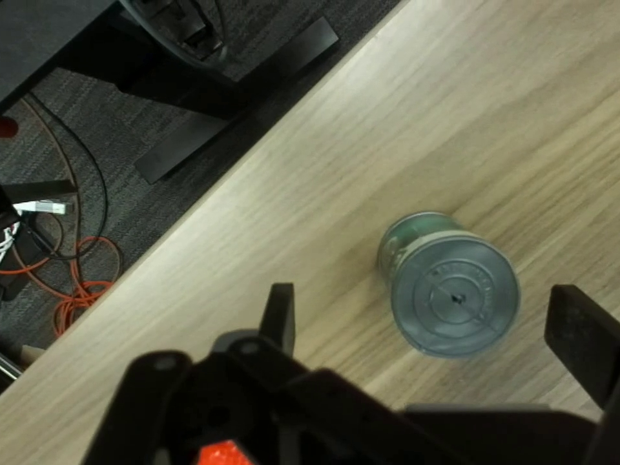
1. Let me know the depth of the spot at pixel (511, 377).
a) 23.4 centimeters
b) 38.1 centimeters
a
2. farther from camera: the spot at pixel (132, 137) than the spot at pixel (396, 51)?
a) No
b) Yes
b
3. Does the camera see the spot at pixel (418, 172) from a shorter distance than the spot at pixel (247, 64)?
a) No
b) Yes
b
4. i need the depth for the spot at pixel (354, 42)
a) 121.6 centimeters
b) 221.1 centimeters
a
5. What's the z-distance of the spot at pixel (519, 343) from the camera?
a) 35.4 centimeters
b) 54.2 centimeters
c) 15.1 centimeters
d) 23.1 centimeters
d
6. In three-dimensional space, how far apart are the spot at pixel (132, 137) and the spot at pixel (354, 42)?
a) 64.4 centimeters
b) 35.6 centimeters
a
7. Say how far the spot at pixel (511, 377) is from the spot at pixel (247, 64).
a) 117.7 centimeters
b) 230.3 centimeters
a
